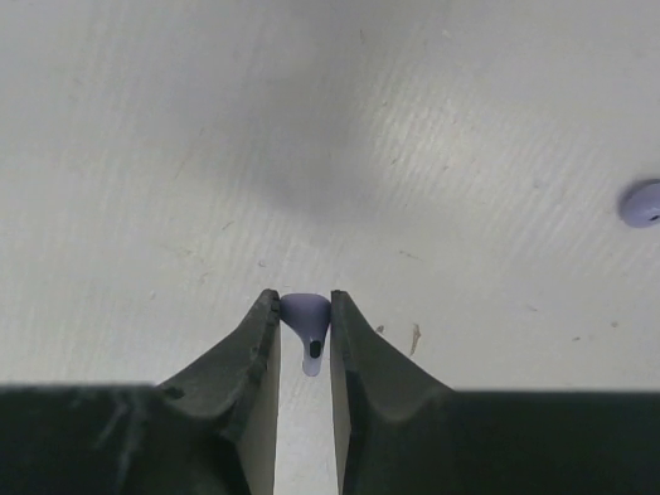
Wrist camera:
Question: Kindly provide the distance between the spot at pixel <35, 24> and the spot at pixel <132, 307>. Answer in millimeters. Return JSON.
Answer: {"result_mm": 113}

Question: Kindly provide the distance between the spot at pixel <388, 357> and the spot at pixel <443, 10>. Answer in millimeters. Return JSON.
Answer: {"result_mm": 125}

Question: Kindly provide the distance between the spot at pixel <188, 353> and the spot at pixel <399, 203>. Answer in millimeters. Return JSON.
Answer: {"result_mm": 113}

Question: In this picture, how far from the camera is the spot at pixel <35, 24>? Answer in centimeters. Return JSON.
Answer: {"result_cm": 16.2}

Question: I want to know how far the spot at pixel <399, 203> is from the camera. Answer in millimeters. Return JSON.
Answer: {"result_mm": 190}

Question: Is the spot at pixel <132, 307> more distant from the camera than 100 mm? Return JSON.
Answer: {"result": true}

